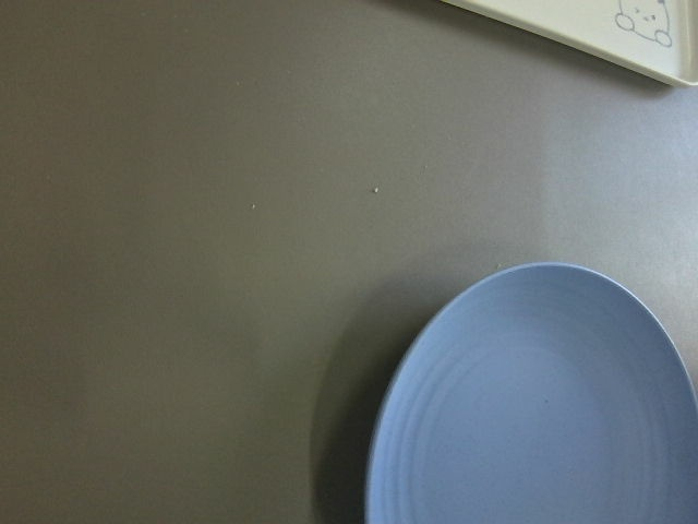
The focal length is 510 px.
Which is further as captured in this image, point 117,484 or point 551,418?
point 551,418

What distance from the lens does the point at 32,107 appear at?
208 mm

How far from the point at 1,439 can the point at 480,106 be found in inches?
11.28

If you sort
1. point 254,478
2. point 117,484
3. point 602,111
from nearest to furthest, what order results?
point 117,484 → point 254,478 → point 602,111

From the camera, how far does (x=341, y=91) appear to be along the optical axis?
26.6 centimetres

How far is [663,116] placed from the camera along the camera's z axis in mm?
369

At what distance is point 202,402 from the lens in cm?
22.1

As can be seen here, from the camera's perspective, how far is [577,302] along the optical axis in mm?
292

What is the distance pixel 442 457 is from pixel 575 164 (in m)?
0.203

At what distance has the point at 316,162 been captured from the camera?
256 mm

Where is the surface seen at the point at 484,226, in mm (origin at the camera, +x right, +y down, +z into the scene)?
(78, -22, 293)

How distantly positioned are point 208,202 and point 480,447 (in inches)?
7.37

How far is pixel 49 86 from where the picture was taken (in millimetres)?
212

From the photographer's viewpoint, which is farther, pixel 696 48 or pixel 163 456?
pixel 696 48

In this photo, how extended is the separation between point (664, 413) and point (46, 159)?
1.179 ft

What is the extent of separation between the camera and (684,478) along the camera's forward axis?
0.305 metres

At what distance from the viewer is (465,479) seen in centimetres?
26.4

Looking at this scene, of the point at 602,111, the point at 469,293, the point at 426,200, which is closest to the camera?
the point at 469,293

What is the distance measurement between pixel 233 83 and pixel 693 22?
370mm

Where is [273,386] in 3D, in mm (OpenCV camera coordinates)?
(-35, 56, 234)

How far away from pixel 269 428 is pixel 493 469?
0.126 metres

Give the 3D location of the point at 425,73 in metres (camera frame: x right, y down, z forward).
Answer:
(0.043, -0.109, 0.289)
